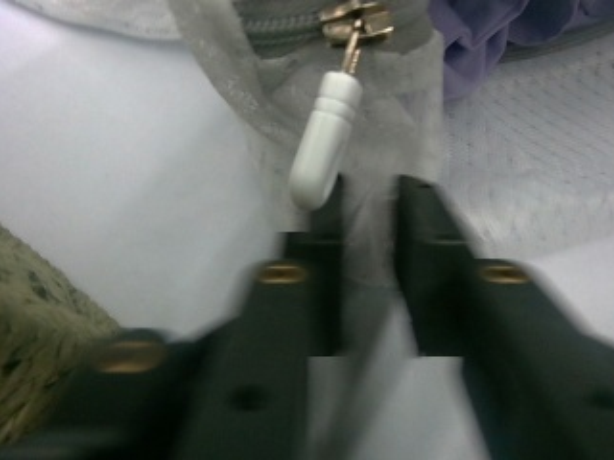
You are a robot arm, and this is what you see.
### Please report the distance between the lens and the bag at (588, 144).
About 131 millimetres

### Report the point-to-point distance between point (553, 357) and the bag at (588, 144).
About 116 millimetres

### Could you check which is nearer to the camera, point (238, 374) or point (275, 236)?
Point (238, 374)

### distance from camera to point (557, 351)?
About 46 millimetres

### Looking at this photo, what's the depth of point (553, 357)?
About 45 millimetres

